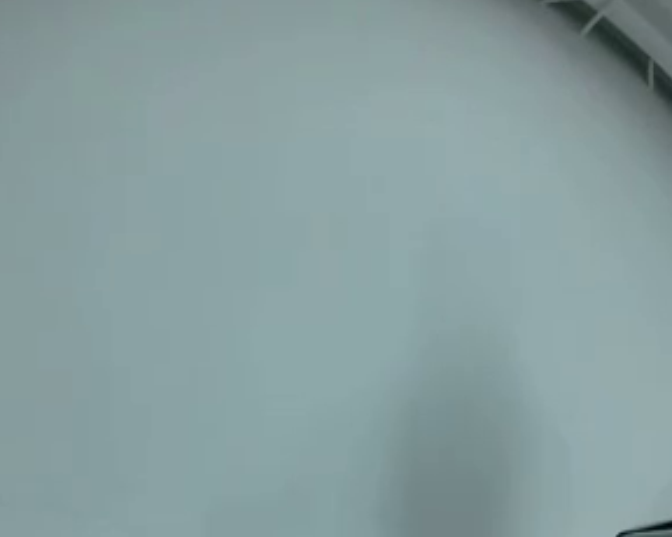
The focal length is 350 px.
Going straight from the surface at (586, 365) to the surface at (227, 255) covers 0.824 metres.
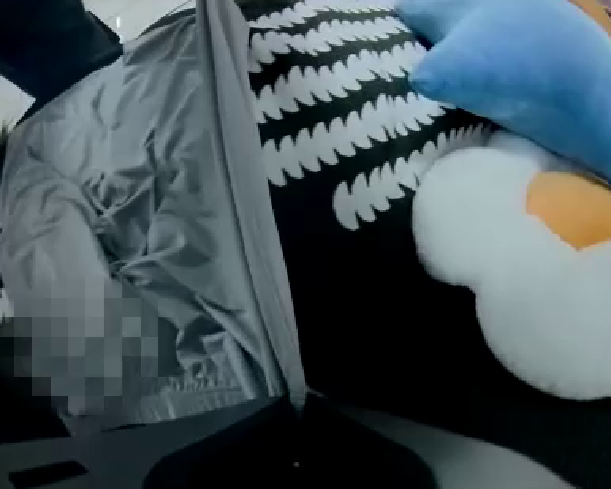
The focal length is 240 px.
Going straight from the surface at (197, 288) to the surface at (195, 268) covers 0.017 metres.
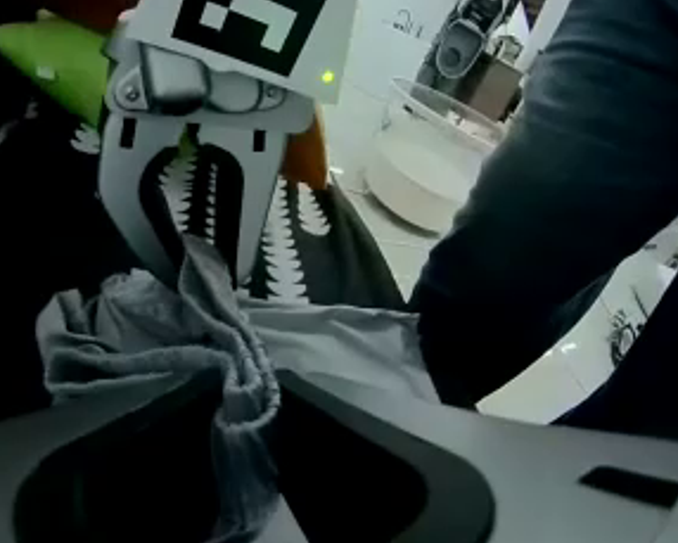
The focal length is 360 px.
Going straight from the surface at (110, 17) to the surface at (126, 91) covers 0.301 metres.
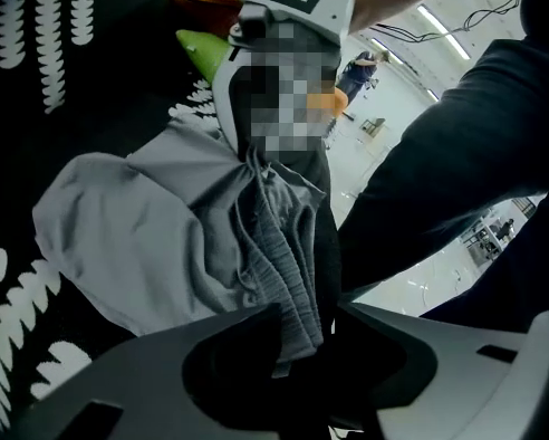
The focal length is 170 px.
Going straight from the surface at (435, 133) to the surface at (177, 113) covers 0.417 metres.
